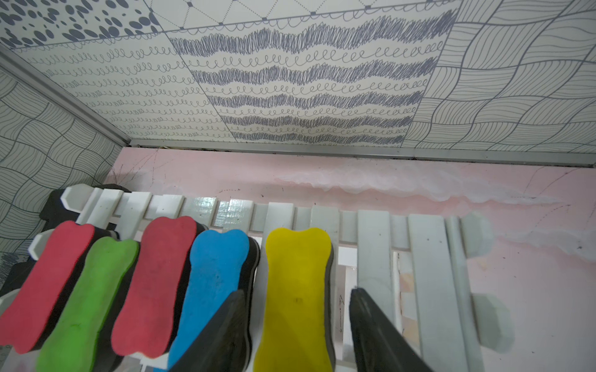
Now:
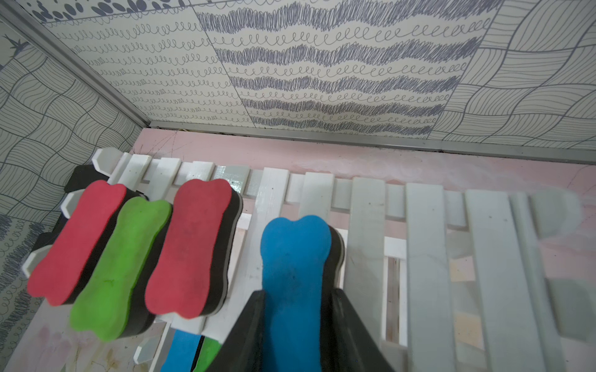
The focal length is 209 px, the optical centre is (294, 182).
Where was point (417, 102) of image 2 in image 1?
[388, 114]
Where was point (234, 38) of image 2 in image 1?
[209, 61]
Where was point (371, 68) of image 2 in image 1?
[341, 86]
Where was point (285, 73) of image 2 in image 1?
[261, 91]
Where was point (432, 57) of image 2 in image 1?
[396, 75]
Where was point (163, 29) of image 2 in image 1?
[137, 53]
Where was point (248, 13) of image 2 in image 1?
[220, 38]
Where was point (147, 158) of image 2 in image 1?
[118, 193]
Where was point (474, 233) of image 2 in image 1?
[414, 255]
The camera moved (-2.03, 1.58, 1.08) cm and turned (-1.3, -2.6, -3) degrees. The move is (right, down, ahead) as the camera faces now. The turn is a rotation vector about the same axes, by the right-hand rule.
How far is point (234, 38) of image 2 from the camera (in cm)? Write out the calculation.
Match in image 1: (209, 61)
Lens distortion: small, but non-square pixels can throw off triangulation
Depth by eye ≈ 35.5 cm
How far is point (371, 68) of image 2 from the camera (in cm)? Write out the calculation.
Match in image 1: (341, 86)
Lens distortion: small, but non-square pixels can throw off triangulation
Depth by eye ≈ 34.2 cm
